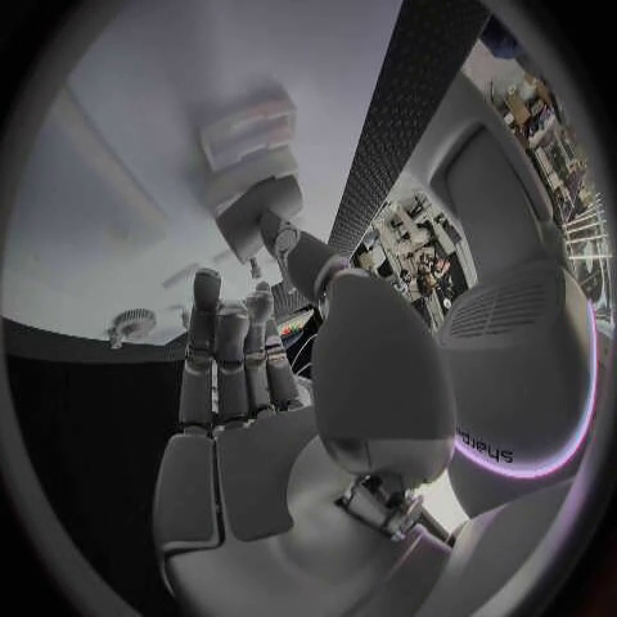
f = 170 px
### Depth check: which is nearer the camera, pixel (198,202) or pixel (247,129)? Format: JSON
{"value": "pixel (247,129)"}

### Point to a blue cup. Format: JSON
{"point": null}

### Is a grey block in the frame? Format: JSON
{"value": true}

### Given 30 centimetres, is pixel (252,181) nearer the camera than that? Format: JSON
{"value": true}

